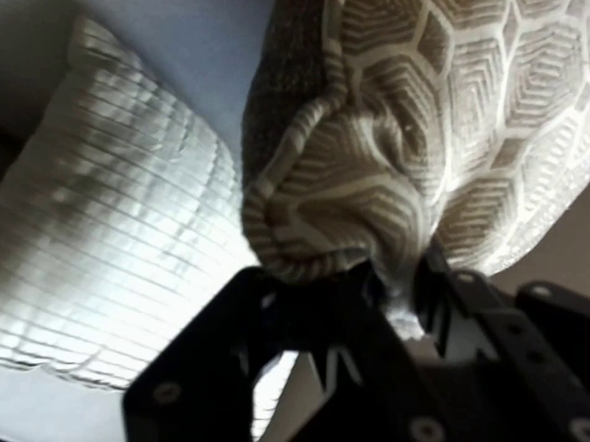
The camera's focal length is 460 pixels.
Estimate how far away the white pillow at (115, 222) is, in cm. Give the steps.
Physical size ≈ 24.1 cm
Opposite edges: (25, 368), (187, 107)
Size in the image = √((187 - 25)² + (368 - 107)²) = 307 px
Distance = focal length · physical size / size in the image = 460 · 24.1 / 307 = 36.1 cm
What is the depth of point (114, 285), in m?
0.360
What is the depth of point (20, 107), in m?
0.396
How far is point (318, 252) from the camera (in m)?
0.121
